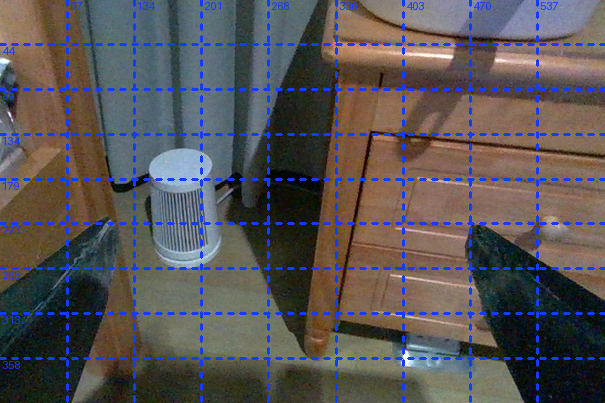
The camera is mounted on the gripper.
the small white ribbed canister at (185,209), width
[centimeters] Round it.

~12 centimeters

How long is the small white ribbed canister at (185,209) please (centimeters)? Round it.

~23 centimeters

